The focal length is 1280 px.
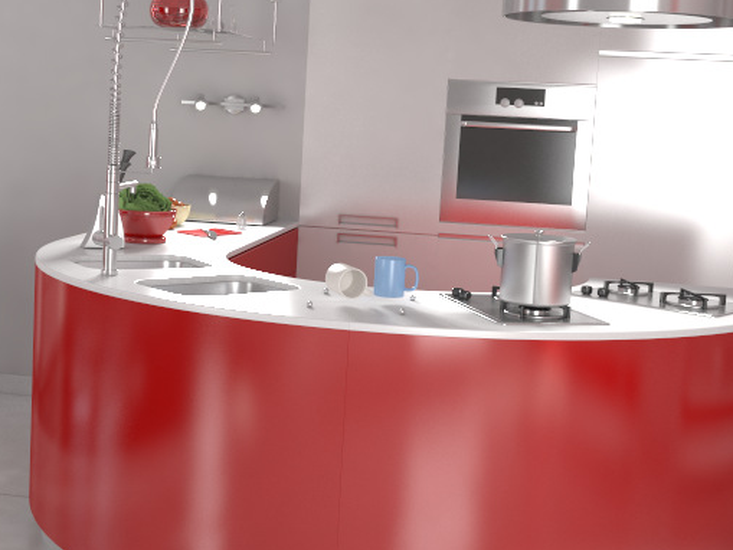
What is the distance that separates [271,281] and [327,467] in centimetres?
75

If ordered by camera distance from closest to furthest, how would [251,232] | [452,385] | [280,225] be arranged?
1. [452,385]
2. [251,232]
3. [280,225]

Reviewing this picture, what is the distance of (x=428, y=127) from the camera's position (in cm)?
537

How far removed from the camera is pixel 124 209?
434cm

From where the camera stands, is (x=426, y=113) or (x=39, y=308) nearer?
(x=39, y=308)

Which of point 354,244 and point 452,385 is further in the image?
point 354,244

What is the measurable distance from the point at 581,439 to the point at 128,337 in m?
1.17

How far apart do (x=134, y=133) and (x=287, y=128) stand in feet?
2.25

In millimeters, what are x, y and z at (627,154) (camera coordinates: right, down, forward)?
(1053, -489, 5272)

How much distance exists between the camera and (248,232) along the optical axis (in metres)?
4.94

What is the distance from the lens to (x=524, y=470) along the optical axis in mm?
3128

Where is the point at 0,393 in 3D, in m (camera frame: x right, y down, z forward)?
(-1.67, 0.55, 5.75)

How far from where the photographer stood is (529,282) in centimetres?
321

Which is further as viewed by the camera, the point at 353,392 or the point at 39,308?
the point at 39,308

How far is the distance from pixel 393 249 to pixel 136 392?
230 centimetres

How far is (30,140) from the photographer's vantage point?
562cm

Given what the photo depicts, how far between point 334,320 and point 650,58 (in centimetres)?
265

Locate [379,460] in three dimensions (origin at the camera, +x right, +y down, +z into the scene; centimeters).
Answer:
(3, 44, 310)

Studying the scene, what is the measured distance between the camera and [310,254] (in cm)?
551

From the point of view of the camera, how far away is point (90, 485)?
3.47 metres

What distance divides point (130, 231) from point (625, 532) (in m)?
2.00

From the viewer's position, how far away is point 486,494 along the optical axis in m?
3.12

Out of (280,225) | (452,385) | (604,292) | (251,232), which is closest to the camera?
(452,385)
